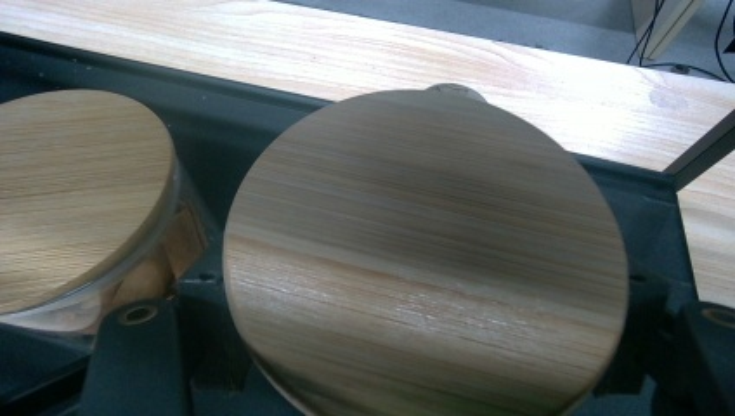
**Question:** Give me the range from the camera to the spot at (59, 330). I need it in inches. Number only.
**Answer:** 3.6

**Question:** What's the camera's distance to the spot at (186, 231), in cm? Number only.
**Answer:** 10.7

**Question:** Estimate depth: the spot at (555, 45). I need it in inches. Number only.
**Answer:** 50.5

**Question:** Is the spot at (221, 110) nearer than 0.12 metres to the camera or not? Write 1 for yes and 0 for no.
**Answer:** 0

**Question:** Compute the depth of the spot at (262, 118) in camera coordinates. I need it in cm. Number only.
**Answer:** 21.9

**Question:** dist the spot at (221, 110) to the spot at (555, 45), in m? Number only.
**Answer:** 1.386

